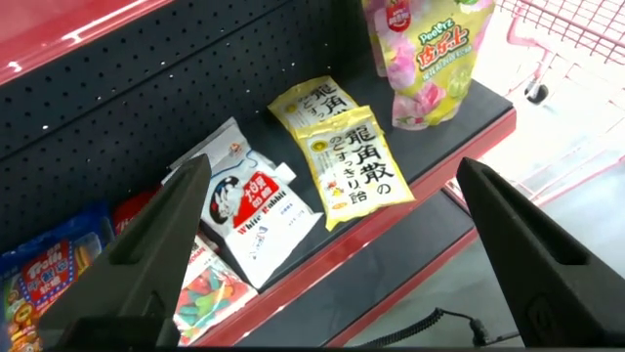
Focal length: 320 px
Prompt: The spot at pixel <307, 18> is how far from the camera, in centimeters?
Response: 53.7

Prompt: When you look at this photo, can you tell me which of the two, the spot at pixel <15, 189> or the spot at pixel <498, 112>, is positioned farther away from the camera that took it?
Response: spot at pixel <498, 112>

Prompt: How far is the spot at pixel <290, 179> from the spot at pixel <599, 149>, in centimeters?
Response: 101.5

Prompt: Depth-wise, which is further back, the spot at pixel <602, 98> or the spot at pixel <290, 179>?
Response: spot at pixel <602, 98>

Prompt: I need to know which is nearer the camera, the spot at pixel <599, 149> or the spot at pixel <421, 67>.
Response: spot at pixel <421, 67>

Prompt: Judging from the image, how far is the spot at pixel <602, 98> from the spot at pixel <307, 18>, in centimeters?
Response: 110.1

